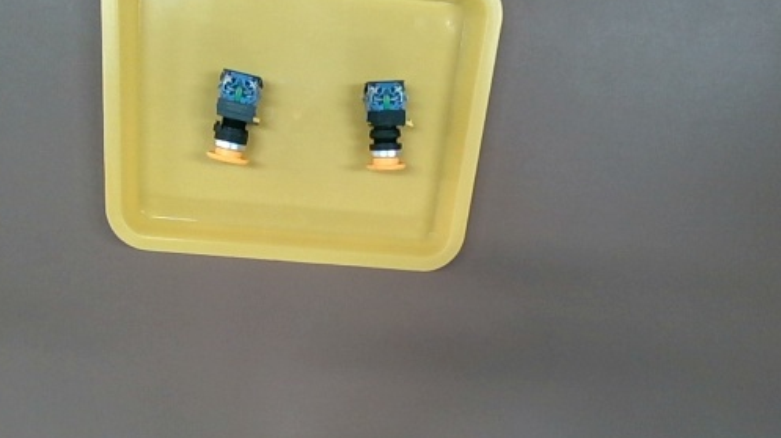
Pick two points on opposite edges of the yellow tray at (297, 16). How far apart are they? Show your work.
Real size ≈ 33.2 cm
Opposite edges: (103, 85), (482, 129)
Apparent size = √((482 − 103)² + (129 − 85)²) = 382 px
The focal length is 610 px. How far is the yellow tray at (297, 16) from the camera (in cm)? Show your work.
Distance from the camera = focal length × real size / apparent size = 610 × 33.2 / 382 = 53.0 cm
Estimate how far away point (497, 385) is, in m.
0.661
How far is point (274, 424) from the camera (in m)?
0.660
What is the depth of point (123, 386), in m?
0.635
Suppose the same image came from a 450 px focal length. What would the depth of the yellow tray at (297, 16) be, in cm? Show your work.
Distance from the camera = focal length × real size / apparent size = 450 × 33.2 / 382 = 39.1 cm
